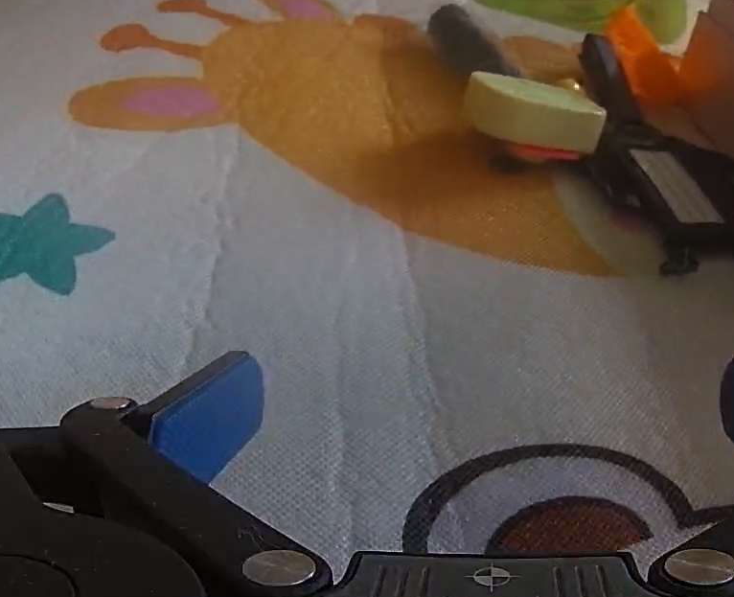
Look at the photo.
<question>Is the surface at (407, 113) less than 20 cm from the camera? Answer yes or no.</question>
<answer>No</answer>
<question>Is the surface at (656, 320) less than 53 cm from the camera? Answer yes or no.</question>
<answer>Yes</answer>
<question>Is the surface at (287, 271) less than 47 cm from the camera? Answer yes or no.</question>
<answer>Yes</answer>
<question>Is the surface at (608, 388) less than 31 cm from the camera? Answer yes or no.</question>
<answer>Yes</answer>
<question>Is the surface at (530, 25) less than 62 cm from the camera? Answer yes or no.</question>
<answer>Yes</answer>
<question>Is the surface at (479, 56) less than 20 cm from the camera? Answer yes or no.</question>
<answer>No</answer>
